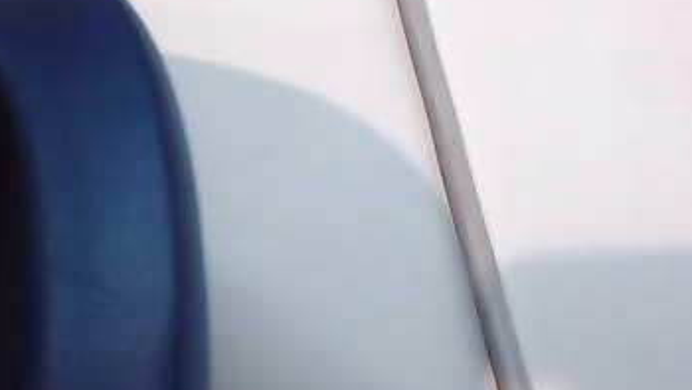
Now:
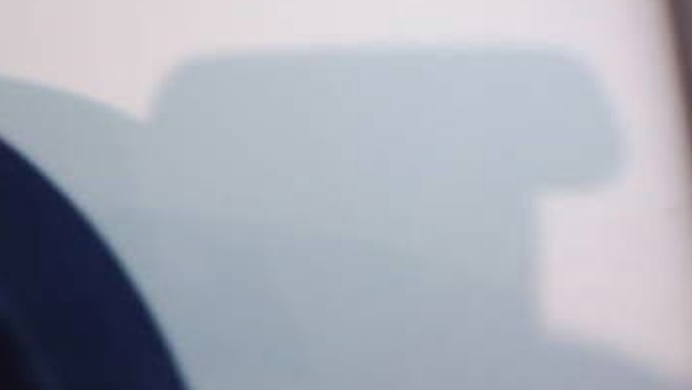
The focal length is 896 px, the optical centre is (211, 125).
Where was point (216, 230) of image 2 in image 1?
[175, 16]
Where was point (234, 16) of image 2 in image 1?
out of view
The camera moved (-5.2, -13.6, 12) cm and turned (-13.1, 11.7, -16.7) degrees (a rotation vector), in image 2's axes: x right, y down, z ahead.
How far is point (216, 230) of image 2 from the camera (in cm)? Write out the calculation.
In image 1: (175, 16)
Lens distortion: small
Without the rotation = (175, 16) rotated by (13.1, -11.7, 16.7) degrees = (50, -240)
Parallax in y = -240 - 230 = -470 px
Pixels from centre = -240 - 125 = -365 px
Depth = (focal length × move down - pixels from centre × move ahead) / parallax = (896 × (-13.6) - (-365) × 12) / (-470) = (-12185.6 - (-4380)) / (-470) = -7805.6 / (-470) = 16.6 cm
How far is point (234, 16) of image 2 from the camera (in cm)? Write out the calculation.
In image 1: out of view, so can't triangulate
Estimated depth ≈ 17.6 cm
